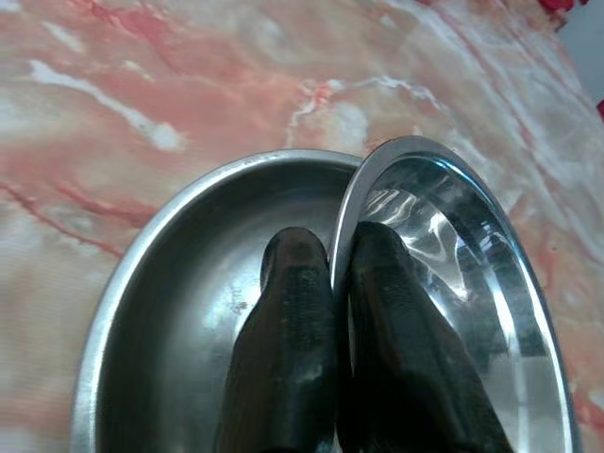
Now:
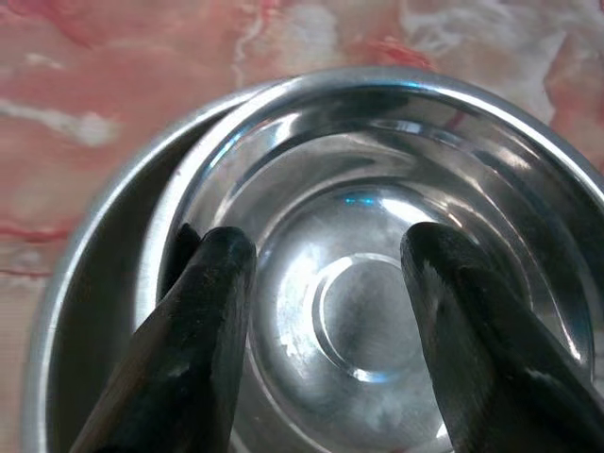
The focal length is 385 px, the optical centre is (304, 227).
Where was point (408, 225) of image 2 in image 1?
hidden
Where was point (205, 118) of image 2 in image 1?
[278, 160]
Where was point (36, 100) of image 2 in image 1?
[123, 97]
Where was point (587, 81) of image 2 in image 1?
[533, 231]
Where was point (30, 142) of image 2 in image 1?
[110, 129]
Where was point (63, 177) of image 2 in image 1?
[131, 166]
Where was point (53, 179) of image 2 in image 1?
[121, 165]
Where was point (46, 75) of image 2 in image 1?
[137, 82]
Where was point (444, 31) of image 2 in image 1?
hidden
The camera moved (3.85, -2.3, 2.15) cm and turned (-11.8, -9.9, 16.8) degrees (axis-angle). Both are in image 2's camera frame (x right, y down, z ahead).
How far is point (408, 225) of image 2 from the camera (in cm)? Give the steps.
In image 1: hidden, so can't triangulate
Estimated depth ≈ 16.1 cm
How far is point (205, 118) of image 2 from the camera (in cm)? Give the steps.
In image 1: (278, 160)
Lens distortion: small
Without the rotation = (278, 160) rotated by (11.8, 9.9, -16.8) degrees = (313, 76)
Disparity in x = 313 − 205 = 108 px
Pixels from centre = 313 − 304 = 9 px
Depth = (focal length × move right − pixels from centre × move ahead) ÷ disparity = (385 × 3.85 − 9 × 2.15) ÷ 108 = (1482.25 − 19.35) ÷ 108 = 1462.9 ÷ 108 = 13.5 cm
